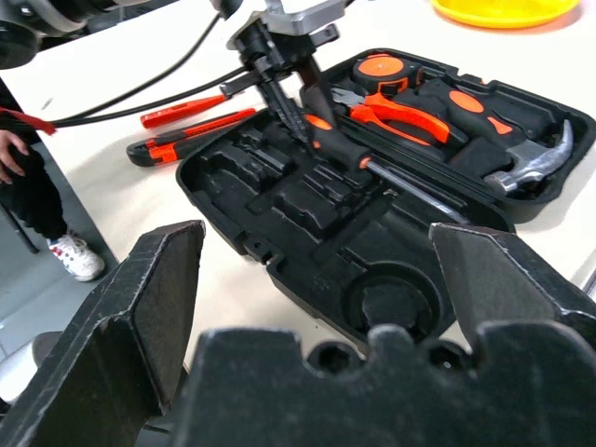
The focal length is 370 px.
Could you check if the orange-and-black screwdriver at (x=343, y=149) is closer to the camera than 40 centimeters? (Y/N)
Y

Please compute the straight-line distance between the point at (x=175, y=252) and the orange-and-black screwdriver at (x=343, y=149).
22.9 centimeters

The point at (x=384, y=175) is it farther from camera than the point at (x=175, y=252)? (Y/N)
Y

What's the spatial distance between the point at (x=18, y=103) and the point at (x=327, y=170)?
42.2 centimeters

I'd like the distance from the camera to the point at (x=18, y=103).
46.1 centimeters

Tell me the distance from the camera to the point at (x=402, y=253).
23.5 centimeters

